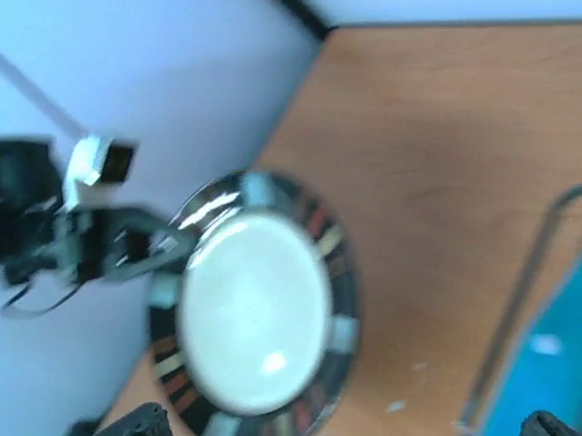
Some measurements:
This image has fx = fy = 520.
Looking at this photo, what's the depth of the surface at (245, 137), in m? Estimated at 0.841 m.
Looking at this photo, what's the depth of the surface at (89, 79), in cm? About 71.1 cm from the camera.
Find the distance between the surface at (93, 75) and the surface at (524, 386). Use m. ~0.685 m
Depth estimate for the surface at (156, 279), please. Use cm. 46.9 cm from the camera.
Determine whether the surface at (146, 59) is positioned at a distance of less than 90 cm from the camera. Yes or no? Yes.
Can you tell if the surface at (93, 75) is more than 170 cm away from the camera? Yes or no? No.
